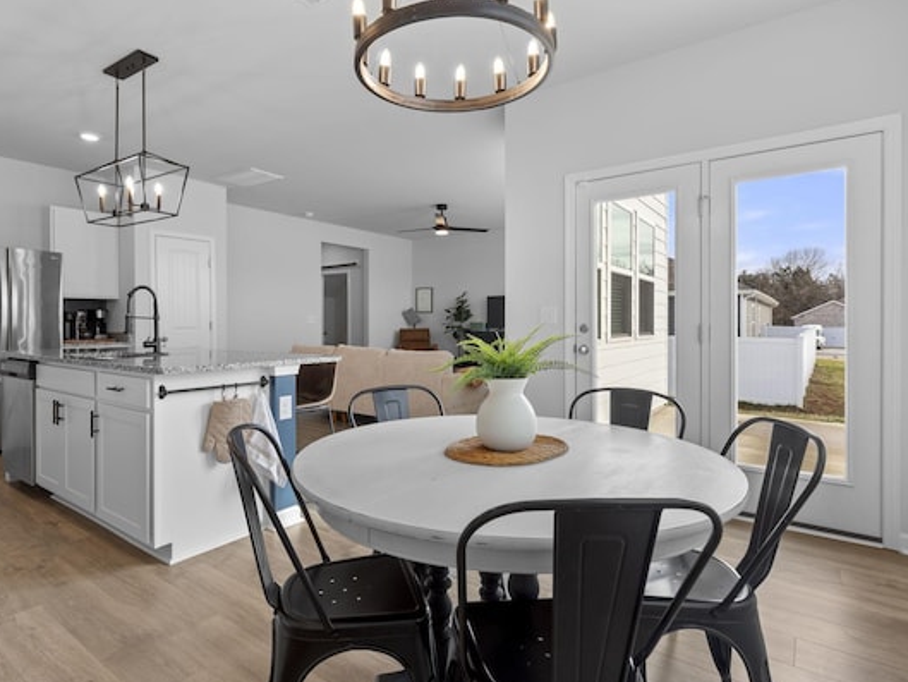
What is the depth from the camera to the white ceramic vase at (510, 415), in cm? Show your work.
Edges: (506, 378), (506, 451)
Actual size across the view: about 20.8 cm
Size in the image = 451 - 378 = 73 px
Focal length: about 550 px
Distance = focal length * actual size / size in the image = 550 * 20.8 / 73 = 156.7 cm
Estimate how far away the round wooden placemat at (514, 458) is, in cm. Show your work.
Edges: (443, 453), (567, 450)
Actual size across the view: about 34.5 cm
Size in the image = sqrt((567 - 443)^2 + (453 - 450)^2) = 124 px
Distance = focal length * actual size / size in the image = 550 * 34.5 / 124 = 153.0 cm
